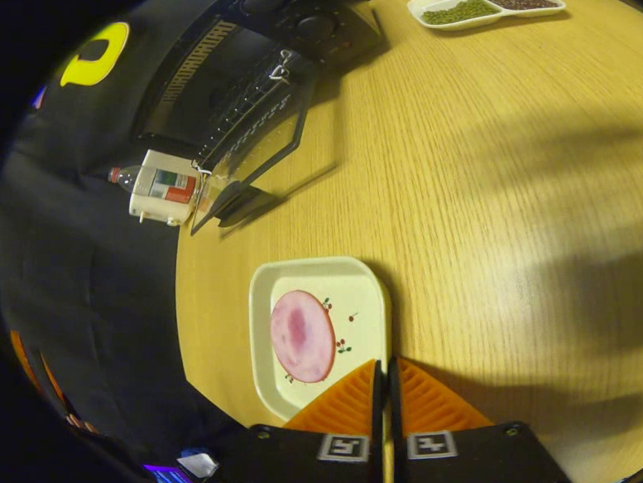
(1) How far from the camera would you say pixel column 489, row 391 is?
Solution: The camera is separated from pixel column 489, row 391 by 92 millimetres.
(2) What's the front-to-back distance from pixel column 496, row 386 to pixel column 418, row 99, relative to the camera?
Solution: The distance from the camera to pixel column 418, row 99 exceeds that to pixel column 496, row 386 by 67 millimetres.
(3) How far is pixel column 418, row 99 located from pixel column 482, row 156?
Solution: The direct distance between pixel column 418, row 99 and pixel column 482, row 156 works out to 78 millimetres.
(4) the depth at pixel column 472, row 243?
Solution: The estimated depth of pixel column 472, row 243 from the camera is 116 millimetres.
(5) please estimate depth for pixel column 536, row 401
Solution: Relative to the camera, pixel column 536, row 401 sits at a depth of 71 millimetres.
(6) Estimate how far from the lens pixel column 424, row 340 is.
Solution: The camera depth at pixel column 424, row 340 is 127 millimetres.
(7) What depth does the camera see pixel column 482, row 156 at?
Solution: The camera is separated from pixel column 482, row 156 by 117 millimetres.
